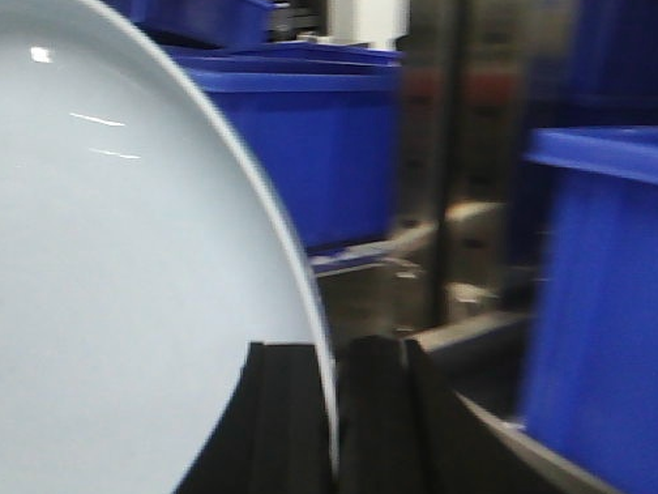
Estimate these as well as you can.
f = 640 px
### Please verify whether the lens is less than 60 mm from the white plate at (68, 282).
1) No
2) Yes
1

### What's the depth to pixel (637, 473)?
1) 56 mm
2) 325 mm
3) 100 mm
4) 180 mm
2

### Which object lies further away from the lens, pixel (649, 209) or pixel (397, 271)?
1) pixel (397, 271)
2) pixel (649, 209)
1

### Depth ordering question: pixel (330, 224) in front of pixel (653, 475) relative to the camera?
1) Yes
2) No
2

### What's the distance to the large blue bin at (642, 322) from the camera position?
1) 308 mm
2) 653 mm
1

